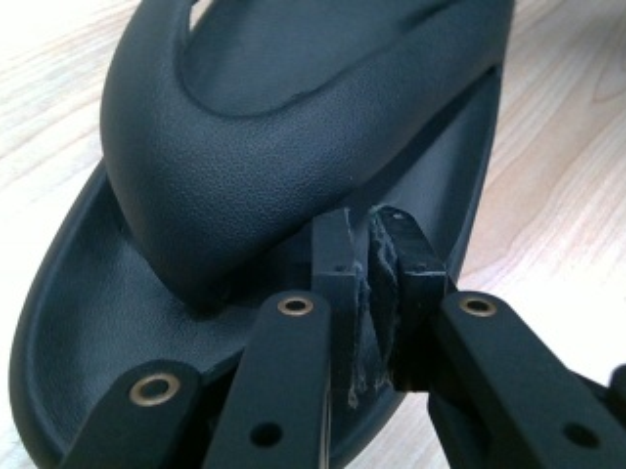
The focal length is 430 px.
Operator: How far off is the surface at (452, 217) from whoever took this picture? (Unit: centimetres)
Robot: 14.5 centimetres.
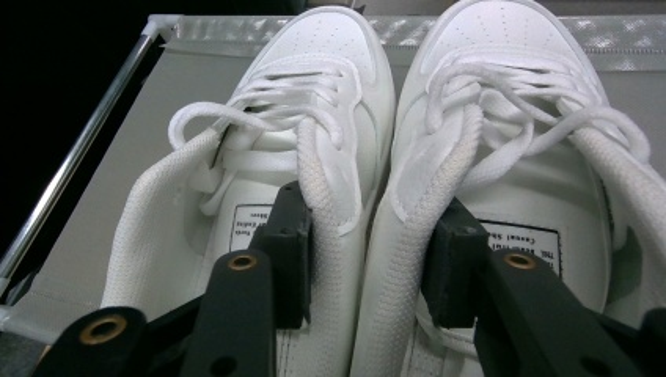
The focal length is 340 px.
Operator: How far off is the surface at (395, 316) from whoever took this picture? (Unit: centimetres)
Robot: 8.5 centimetres.
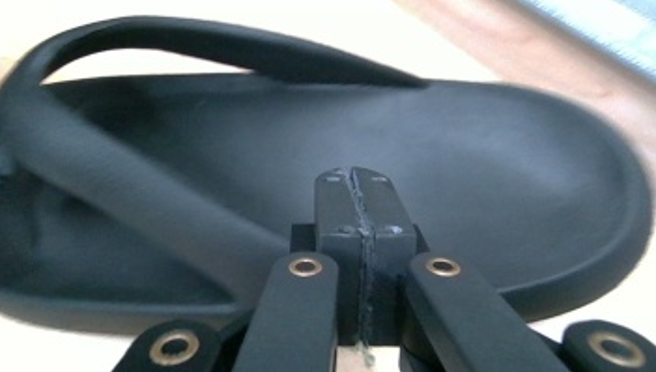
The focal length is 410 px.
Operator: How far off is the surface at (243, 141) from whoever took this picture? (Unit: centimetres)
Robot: 17.7 centimetres.
